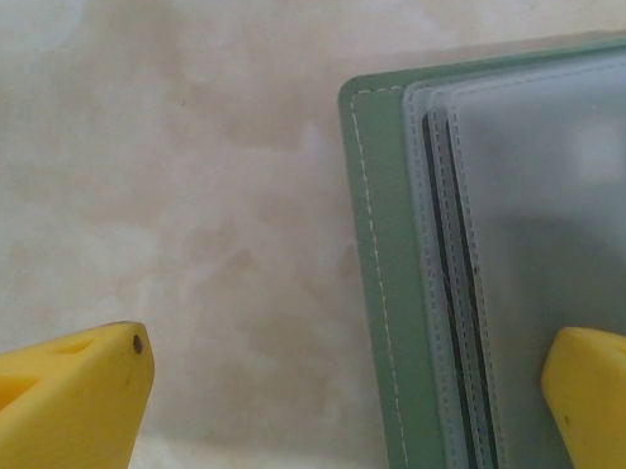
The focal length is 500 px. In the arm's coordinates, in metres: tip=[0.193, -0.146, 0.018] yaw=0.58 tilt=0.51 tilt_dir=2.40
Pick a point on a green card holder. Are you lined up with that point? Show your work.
Green card holder: pixel (378, 280)
Going straight down, the gripper lands at: (362, 332)
Offset right in the picture ~ 0.004 m
Offset up in the picture ~ 0.013 m
Picture right, in the arm's axes = (cos(yaw), sin(yaw)) = (cos(0.58), sin(0.58)) = (0.836, 0.548)
Picture up, in the arm's axes = (-sin(yaw), cos(yaw)) = (-0.548, 0.836)
Move = offset right * picture right + offset up * picture up = 0.004 * (0.836, 0.548) + 0.013 * (-0.548, 0.836) = (-0.004, 0.013) m
Target = tip + move = (0.193, -0.146) + (-0.004, 0.013) = (0.189, -0.133) m
Distance to move = sqrt((-0.004)**2 + 0.013**2) = 0.014 m
Lined up (within 0.02 m)? 0.014 < 0.02, so yes
